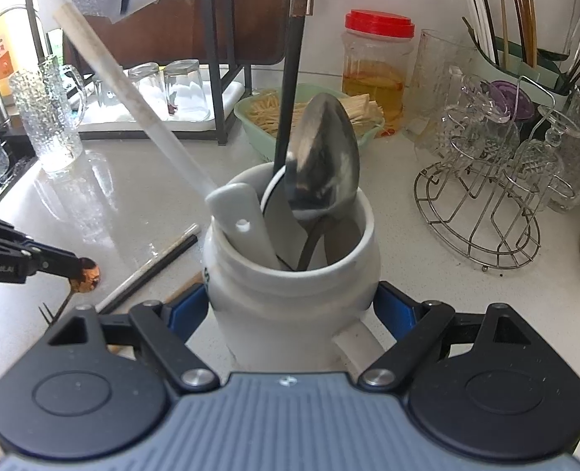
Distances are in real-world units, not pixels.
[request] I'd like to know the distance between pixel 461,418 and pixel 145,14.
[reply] Approximately 51.3cm.
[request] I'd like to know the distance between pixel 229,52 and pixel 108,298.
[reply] Approximately 32.8cm.
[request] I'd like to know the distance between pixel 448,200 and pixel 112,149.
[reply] Approximately 44.5cm.
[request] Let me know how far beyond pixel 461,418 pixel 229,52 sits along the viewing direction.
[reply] By about 30.4cm.
